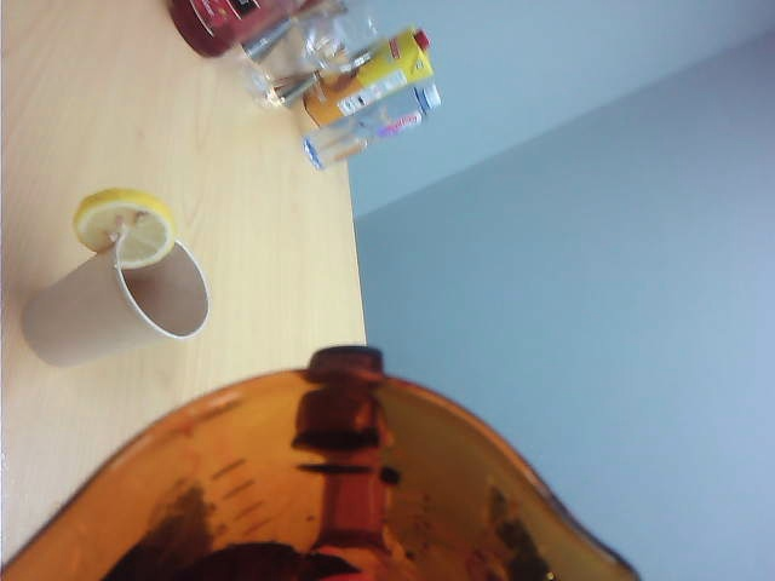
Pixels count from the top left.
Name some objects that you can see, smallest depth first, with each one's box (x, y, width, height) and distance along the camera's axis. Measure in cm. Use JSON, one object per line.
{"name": "white paper cup", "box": [23, 242, 186, 124], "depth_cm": 32.1}
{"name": "lemon slice", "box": [74, 189, 102, 80], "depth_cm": 32.8}
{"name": "clear plastic bottle", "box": [303, 82, 138, 87], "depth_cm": 88.4}
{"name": "yellow juice carton", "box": [304, 28, 130, 98], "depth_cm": 95.6}

